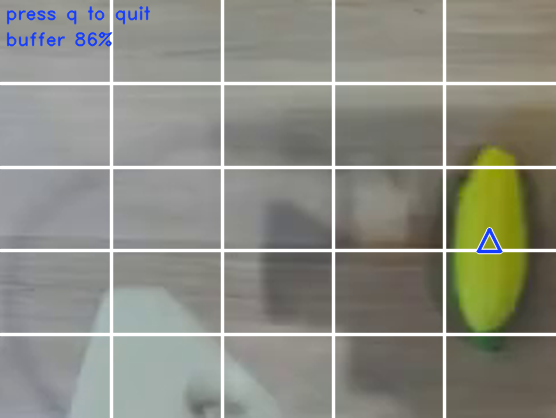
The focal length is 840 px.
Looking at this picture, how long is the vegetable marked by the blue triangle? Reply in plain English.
9.2cm, roughly.
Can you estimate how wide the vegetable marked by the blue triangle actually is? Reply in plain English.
Somewhere near 3.2cm.
